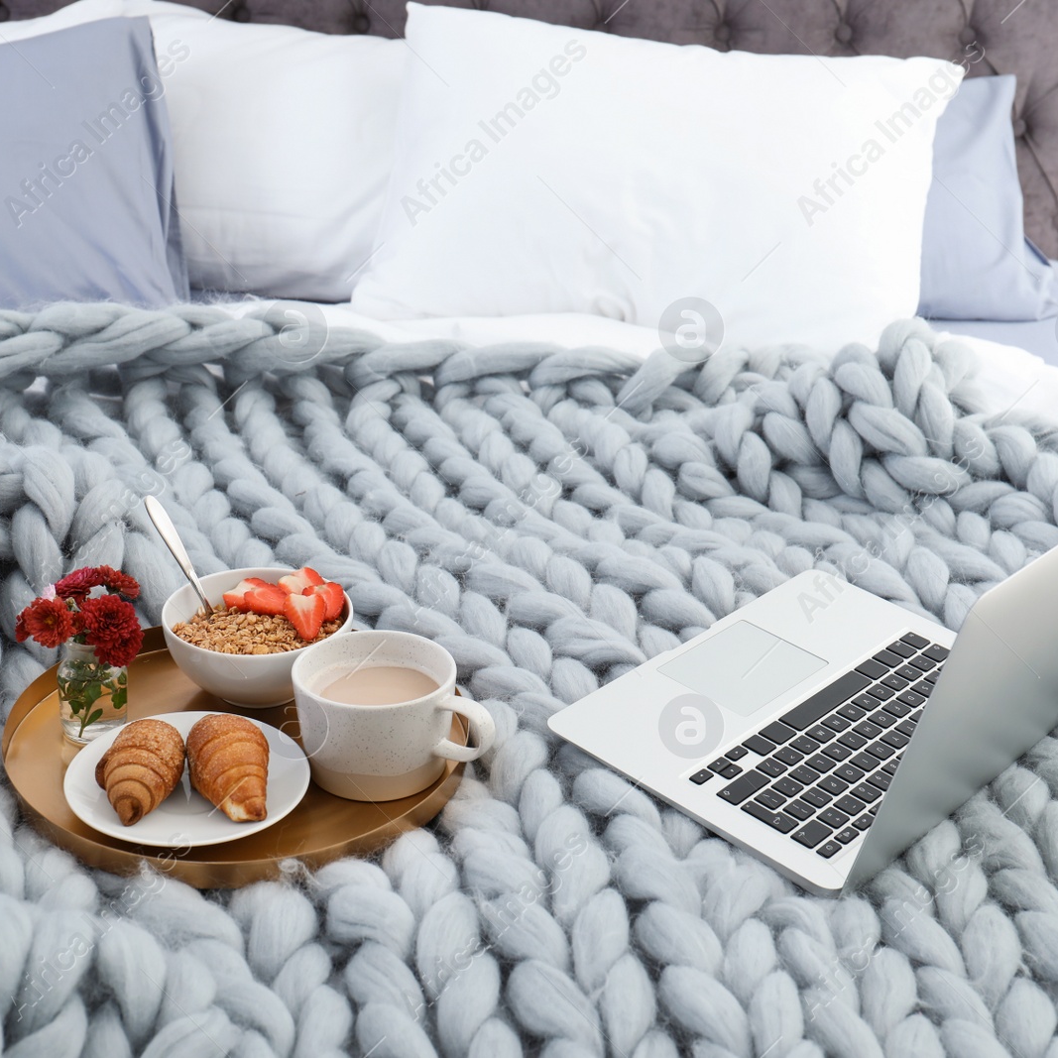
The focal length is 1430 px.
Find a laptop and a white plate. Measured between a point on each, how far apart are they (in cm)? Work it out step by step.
Laptop: pixel (874, 700), depth ≈ 92.7 cm
White plate: pixel (184, 798), depth ≈ 80.0 cm
Offset in the image plane ≈ 42.1 cm
Depth offset = 92.7 - 80.0 = 12.7 cm
Distance = sqrt(offset in the image plane^2 + depth offset^2) = sqrt(42.1^2 + 12.7^2) = 44.0 cm
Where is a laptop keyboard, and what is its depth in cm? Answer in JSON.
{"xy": [834, 751], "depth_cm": 88.2}
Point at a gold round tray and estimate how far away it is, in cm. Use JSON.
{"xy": [204, 864], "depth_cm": 76.1}
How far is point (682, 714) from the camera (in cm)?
90.8
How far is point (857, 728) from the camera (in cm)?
90.3
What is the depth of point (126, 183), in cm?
162.3
